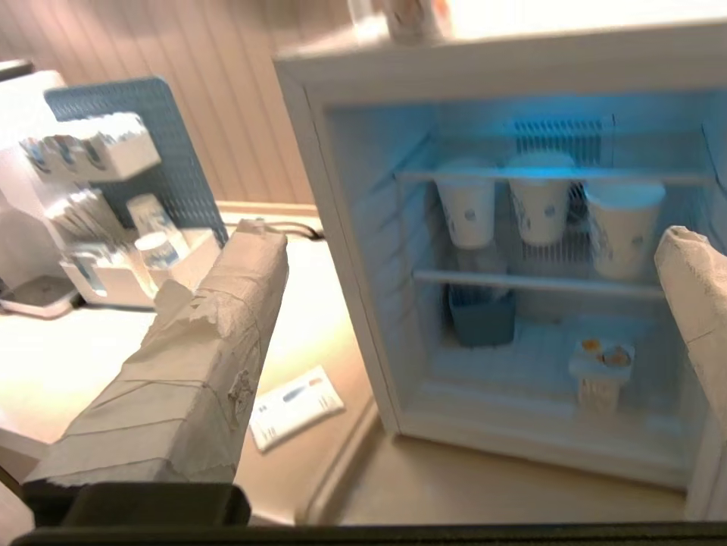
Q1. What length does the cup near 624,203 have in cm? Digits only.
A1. 9.7

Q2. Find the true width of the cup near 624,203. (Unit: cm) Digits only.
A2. 5.8

